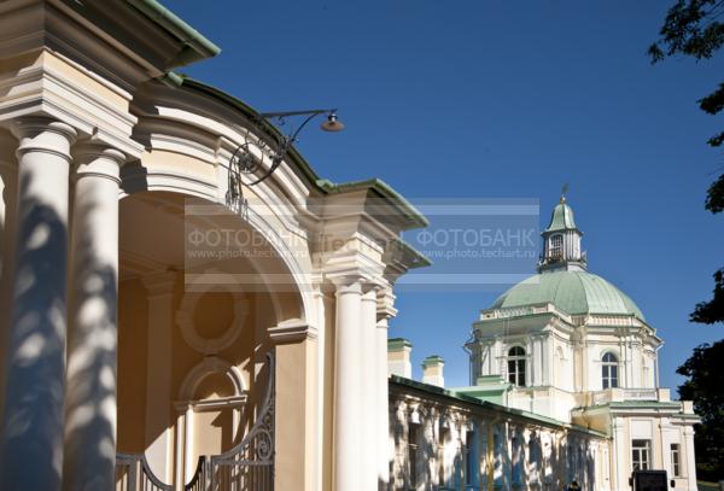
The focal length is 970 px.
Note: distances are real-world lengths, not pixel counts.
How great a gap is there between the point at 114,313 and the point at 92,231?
67 cm

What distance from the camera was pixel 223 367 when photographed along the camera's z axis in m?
12.6

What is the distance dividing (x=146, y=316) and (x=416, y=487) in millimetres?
7472

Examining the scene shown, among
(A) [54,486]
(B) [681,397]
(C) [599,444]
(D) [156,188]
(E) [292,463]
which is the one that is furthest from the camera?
(B) [681,397]

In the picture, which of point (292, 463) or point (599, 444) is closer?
point (292, 463)

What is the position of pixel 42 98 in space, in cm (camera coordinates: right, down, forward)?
(-236, -109, 719)

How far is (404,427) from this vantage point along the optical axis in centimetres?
1759

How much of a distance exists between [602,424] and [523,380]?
15.8 feet

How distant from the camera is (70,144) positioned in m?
7.49

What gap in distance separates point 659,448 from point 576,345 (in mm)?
7136

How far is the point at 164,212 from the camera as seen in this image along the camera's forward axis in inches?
442

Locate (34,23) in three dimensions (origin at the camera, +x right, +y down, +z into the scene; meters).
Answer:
(-2.44, -1.66, 7.24)

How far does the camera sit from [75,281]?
760cm

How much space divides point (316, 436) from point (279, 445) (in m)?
0.46

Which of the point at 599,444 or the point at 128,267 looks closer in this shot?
the point at 128,267

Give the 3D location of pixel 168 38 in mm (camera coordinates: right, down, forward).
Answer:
(-1619, -1735, 8117)

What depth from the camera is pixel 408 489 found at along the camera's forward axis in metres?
17.4

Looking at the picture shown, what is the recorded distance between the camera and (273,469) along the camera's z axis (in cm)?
1141

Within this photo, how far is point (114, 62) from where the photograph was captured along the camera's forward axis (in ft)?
26.0

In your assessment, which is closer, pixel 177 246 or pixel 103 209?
pixel 103 209

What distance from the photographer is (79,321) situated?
24.6 ft

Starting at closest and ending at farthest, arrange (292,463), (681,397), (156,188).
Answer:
(156,188) < (292,463) < (681,397)

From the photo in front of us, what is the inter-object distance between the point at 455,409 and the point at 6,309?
1492 centimetres
